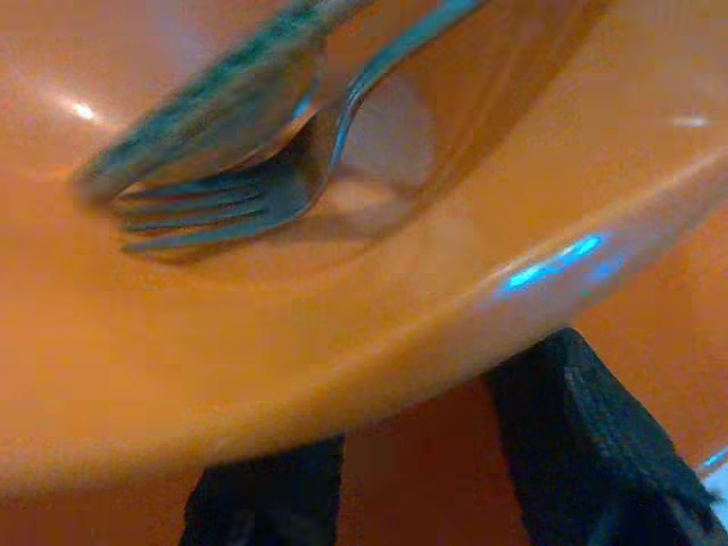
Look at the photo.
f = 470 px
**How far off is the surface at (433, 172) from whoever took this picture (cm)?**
~9.7 centimeters.

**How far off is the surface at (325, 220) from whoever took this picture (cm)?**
~9.7 centimeters.

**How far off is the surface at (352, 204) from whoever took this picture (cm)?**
~9.9 centimeters.

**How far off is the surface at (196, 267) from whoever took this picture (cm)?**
~9.4 centimeters.

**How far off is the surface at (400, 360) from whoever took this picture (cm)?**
~6.7 centimeters.

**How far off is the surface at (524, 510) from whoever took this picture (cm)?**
~6.5 centimeters.

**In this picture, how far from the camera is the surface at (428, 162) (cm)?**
~9.8 centimeters.

